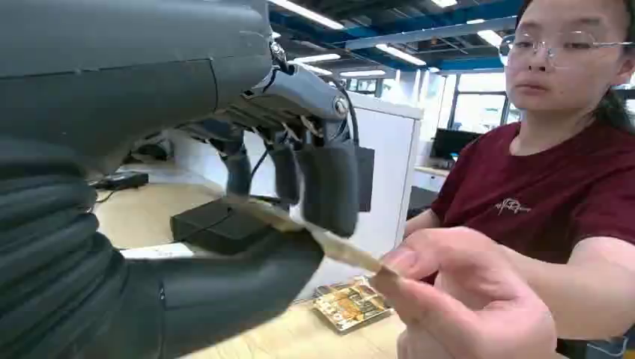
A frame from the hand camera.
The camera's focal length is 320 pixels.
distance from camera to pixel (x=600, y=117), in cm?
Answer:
46.8
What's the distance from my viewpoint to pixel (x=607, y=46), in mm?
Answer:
400
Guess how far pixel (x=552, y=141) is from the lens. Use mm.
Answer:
485
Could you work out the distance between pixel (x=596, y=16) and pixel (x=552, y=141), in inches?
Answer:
6.7
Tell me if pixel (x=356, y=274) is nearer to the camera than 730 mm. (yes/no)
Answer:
yes
